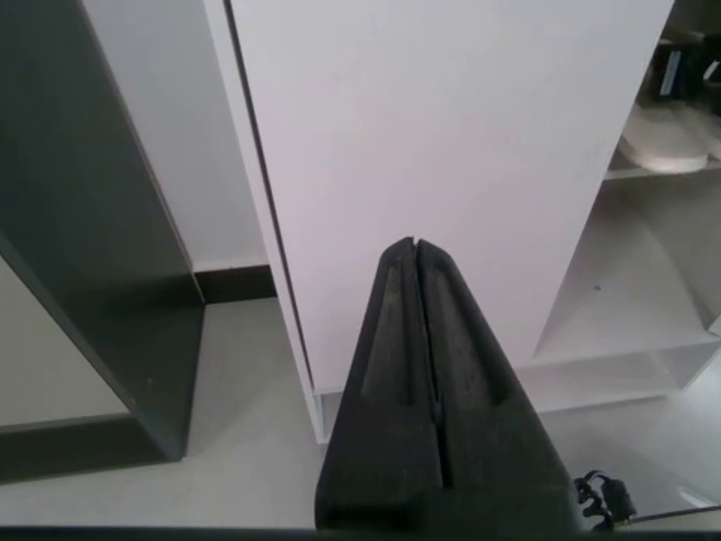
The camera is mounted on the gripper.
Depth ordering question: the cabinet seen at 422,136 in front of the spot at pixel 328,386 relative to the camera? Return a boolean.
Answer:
true
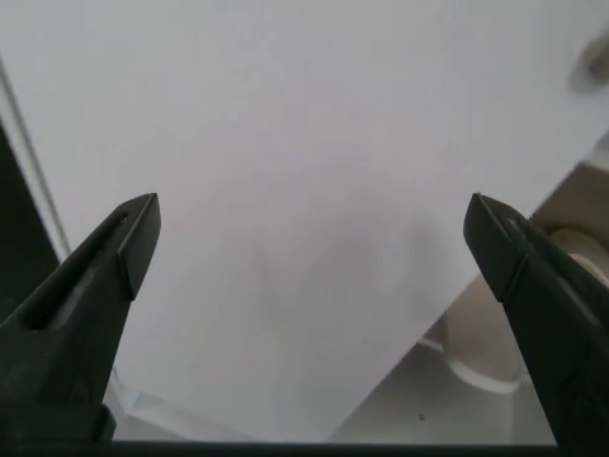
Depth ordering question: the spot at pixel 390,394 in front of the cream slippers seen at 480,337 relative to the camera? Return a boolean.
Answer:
false
